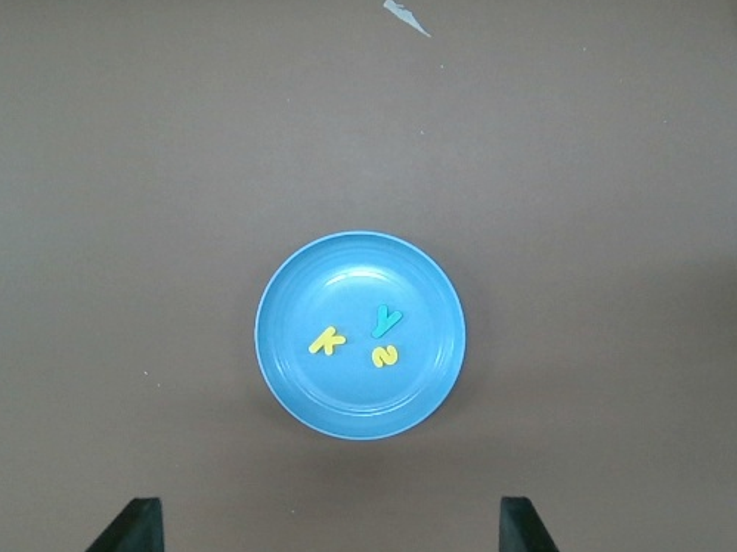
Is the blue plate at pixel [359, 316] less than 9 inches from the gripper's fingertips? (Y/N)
N
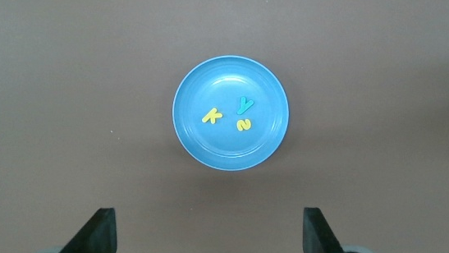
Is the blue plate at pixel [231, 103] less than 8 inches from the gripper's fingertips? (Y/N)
N
